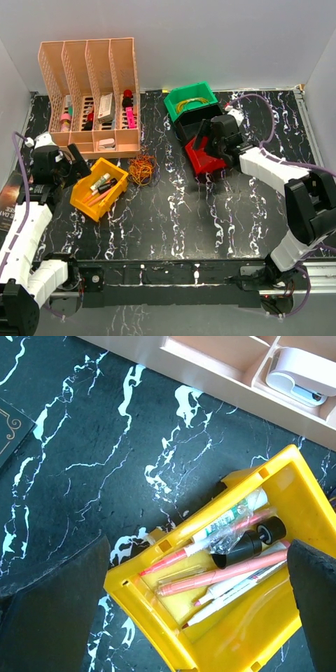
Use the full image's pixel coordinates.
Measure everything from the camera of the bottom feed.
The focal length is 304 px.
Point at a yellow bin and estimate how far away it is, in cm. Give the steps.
Pixel: (272, 616)
Endpoints: (152, 644), (327, 502)
Size in pixels = sqrt((327 - 152)^2 + (644 - 502)^2) = 225 px
Actual size: about 18.0 cm
Distance = focal length * actual size / size in pixels = 304 * 18.0 / 225 = 24.3 cm
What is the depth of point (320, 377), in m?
0.25
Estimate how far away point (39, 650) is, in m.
0.09
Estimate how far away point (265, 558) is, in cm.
28.3
